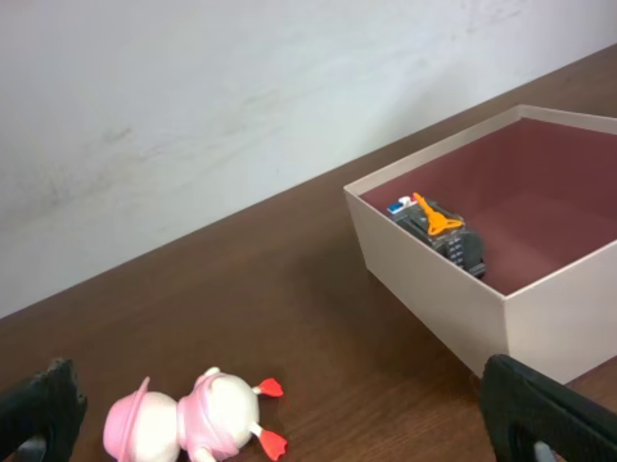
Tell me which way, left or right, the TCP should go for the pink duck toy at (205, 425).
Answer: Left.
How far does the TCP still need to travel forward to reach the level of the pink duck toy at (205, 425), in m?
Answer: About 0.12 m.
